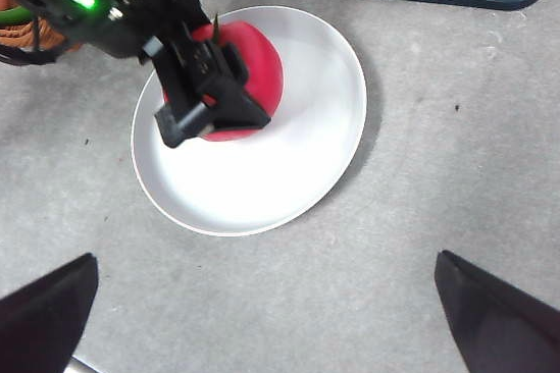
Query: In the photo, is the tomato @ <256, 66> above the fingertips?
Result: Yes.
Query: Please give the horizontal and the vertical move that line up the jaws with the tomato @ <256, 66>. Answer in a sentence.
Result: It needs 0.7 cm to the left and 1.8 cm up.
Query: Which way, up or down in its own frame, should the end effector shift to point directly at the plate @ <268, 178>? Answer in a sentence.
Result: To aim directly at the plate @ <268, 178>, the end effector must shift, in its own frame, down.
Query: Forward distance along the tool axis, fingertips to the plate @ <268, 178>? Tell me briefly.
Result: Approximately 20.0 cm.
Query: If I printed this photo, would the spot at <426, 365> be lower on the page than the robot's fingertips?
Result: Yes.
